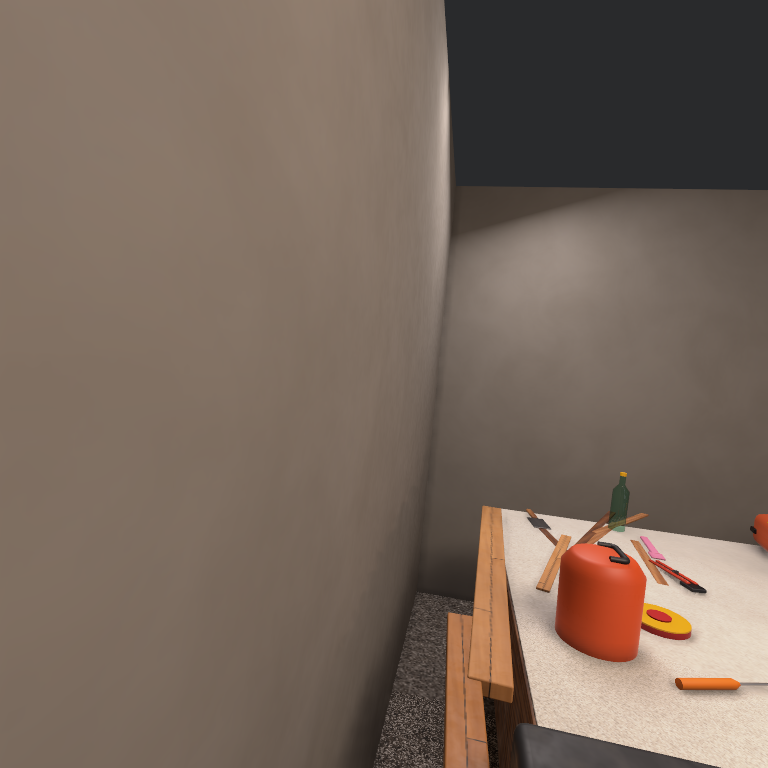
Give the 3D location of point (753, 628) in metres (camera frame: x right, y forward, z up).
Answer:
(1.035, 1.247, -0.685)

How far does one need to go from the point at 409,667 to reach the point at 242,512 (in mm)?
2099

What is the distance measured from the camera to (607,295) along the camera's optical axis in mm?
2648

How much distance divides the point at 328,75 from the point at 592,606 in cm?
116.4

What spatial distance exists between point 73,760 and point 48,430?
0.633 feet

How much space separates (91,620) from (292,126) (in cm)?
44.3

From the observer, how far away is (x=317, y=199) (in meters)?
0.53

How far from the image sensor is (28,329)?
201 millimetres

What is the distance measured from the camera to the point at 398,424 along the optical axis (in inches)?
53.51

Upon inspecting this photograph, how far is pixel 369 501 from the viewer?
1.03 m

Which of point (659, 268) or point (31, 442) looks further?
point (659, 268)

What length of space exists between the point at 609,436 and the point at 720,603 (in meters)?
1.35

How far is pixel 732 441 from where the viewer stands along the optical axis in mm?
2526

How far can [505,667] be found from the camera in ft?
3.04

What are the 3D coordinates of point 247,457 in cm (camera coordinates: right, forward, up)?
(-12.9, 41.9, -6.9)

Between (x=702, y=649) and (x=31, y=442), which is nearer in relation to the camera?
(x=31, y=442)

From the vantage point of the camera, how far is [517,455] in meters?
2.75

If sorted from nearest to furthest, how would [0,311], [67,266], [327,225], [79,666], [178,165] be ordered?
[0,311]
[67,266]
[79,666]
[178,165]
[327,225]

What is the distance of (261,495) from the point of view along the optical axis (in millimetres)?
457

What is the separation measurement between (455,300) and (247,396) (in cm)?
253.3

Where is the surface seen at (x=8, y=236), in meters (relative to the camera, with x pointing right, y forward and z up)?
(-0.159, 0.189, 0.063)

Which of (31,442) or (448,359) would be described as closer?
(31,442)

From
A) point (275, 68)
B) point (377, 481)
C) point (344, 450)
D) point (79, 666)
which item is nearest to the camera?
point (79, 666)
